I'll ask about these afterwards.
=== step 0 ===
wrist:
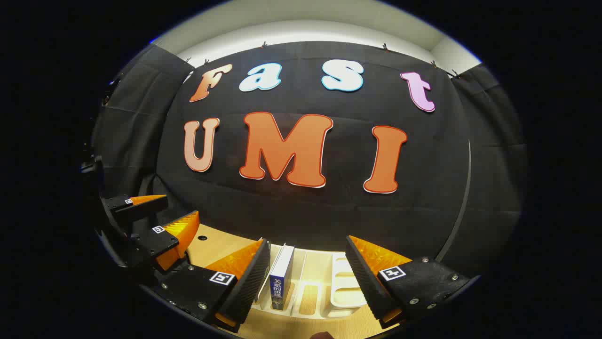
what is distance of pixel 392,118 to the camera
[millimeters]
About 514 millimetres.
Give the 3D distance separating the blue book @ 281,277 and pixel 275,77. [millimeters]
About 809 millimetres.
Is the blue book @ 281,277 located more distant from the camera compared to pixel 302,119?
No.
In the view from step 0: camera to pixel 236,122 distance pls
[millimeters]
About 592 millimetres.
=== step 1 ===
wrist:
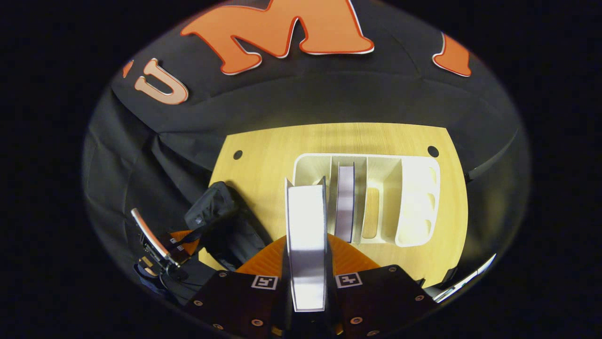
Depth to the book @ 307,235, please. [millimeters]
About 116 millimetres.
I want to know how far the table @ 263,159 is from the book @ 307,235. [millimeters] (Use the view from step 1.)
About 541 millimetres.
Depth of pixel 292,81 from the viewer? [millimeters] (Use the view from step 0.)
About 557 millimetres.
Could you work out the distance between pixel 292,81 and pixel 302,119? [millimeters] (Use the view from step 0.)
About 225 millimetres.
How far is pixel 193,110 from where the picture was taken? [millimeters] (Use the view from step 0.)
About 625 millimetres.
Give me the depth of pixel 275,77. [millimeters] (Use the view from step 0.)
About 568 millimetres.
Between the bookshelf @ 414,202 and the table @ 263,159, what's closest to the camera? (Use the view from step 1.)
The bookshelf.
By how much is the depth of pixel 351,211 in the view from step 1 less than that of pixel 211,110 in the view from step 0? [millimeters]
368 millimetres.
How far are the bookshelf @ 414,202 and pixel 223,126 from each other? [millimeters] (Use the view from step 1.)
About 796 millimetres.
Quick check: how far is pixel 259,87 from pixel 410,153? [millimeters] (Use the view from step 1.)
About 569 millimetres.
